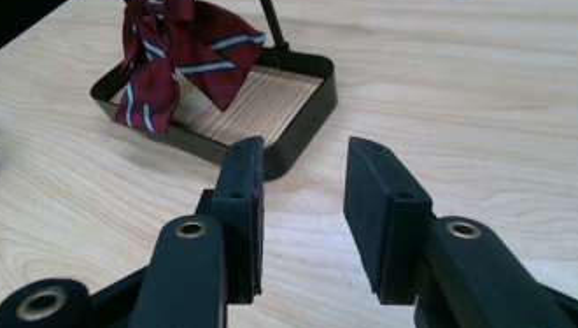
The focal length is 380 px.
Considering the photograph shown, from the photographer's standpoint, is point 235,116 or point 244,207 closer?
point 244,207

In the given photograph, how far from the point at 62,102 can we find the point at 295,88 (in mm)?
254

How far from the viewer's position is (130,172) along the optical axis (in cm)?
28.6

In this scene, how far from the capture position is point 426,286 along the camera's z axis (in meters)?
0.075

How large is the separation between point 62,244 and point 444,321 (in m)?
0.262

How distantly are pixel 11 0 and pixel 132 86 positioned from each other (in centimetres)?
59.2

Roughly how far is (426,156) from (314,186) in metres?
0.070

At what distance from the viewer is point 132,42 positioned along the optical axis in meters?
0.273

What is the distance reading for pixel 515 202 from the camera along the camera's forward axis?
0.203 meters

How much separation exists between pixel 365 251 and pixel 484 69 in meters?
0.232

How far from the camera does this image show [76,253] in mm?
248

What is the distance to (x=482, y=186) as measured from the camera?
213 millimetres

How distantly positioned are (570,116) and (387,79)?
0.113 m

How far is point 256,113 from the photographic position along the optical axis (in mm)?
281

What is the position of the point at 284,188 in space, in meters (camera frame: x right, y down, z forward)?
(-0.003, 0.015, 0.242)

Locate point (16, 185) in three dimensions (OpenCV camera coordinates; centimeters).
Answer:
(-22.9, 1.8, 30.9)

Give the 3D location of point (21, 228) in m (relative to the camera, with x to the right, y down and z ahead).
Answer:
(-0.198, 0.048, 0.274)

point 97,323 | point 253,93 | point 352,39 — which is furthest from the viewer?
point 352,39

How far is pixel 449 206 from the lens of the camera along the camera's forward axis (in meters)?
0.210

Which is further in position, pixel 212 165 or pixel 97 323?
pixel 212 165

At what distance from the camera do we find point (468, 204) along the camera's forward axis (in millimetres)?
208

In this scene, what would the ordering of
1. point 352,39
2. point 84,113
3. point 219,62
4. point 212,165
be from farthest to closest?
point 84,113 → point 352,39 → point 212,165 → point 219,62

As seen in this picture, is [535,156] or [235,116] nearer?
[535,156]
